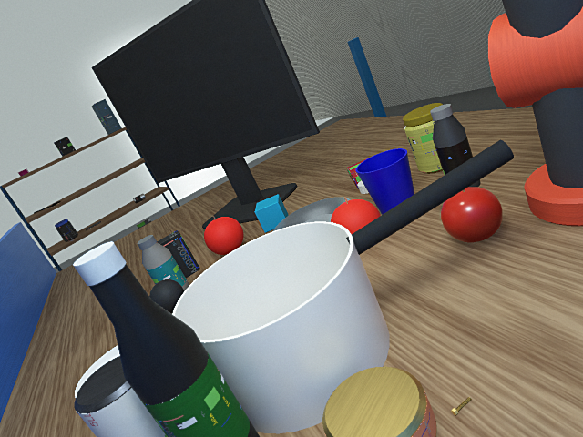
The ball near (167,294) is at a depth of 70.5cm.
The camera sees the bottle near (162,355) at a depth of 31.5cm.
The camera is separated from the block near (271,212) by 87.1cm.
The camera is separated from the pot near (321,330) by 37.1cm.
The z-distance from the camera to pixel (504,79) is 47.0cm.
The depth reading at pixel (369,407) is 34.3cm.
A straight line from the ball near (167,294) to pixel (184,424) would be 39.6cm long.
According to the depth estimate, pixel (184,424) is 32.9cm from the camera.
